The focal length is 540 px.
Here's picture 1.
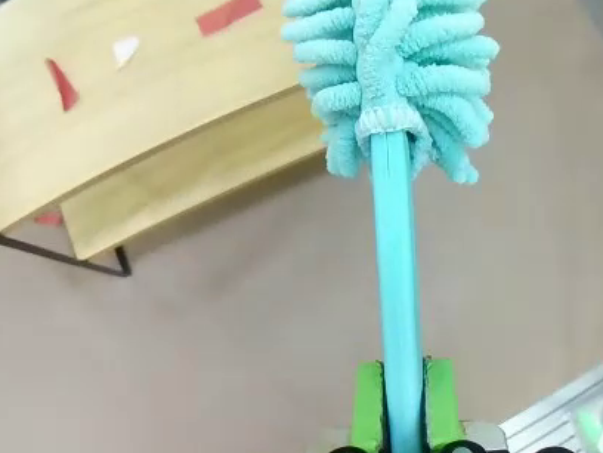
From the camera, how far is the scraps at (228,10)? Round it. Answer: 39cm
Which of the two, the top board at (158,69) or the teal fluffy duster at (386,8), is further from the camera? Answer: The top board
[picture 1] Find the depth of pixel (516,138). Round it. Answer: 72cm
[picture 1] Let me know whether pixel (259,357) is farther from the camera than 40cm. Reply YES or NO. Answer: YES
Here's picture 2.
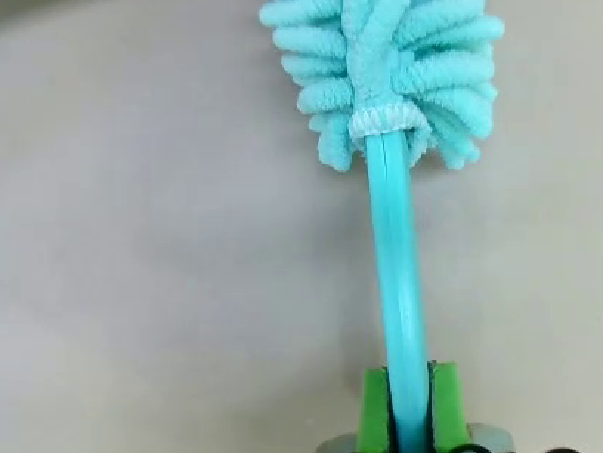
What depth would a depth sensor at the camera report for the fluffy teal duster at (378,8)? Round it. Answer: 12cm
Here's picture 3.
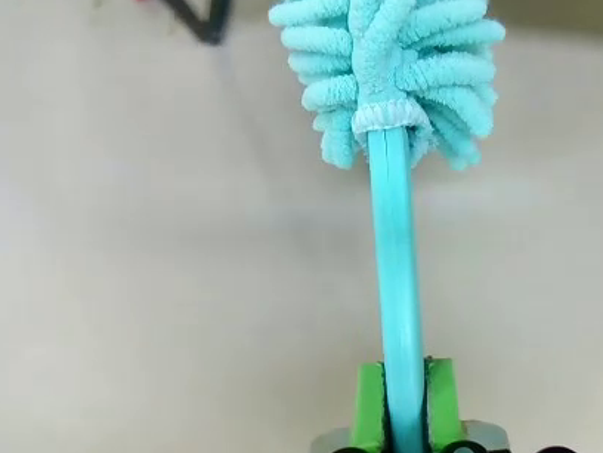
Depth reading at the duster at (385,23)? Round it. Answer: 12cm
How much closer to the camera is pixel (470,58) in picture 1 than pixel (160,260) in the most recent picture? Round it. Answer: 16cm
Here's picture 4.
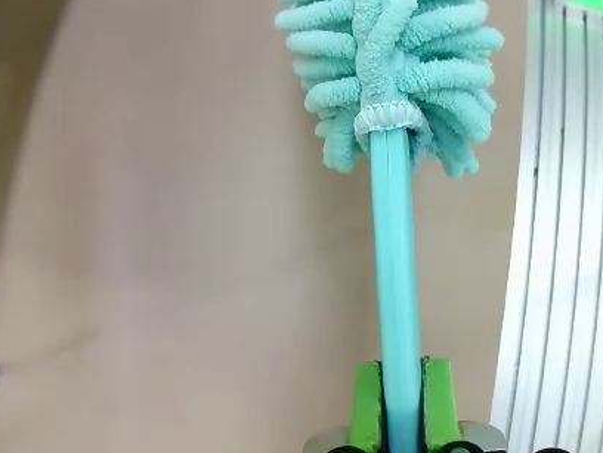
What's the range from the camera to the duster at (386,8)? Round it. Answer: 12cm
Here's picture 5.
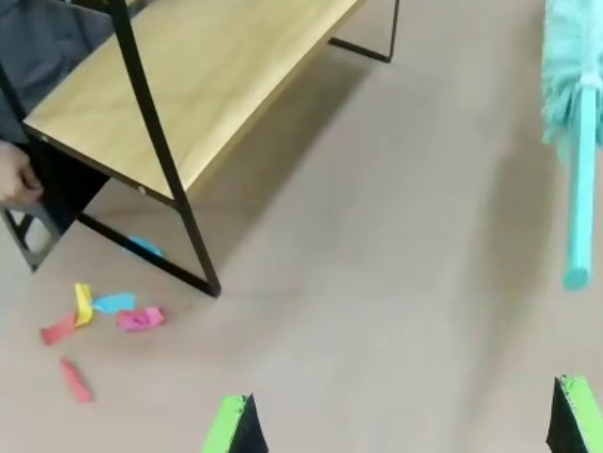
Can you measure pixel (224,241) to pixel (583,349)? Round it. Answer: 39cm
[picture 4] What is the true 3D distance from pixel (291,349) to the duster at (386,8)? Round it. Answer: 30cm
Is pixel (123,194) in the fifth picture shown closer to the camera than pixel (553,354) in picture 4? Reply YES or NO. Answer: NO
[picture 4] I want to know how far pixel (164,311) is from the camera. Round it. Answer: 39cm
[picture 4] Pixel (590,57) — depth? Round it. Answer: 58cm
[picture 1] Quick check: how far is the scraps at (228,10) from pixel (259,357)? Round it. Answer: 44cm
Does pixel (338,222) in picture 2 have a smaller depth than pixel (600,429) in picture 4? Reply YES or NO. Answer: YES
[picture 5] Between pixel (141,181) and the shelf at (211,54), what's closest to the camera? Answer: Pixel (141,181)
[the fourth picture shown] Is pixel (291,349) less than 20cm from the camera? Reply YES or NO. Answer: NO
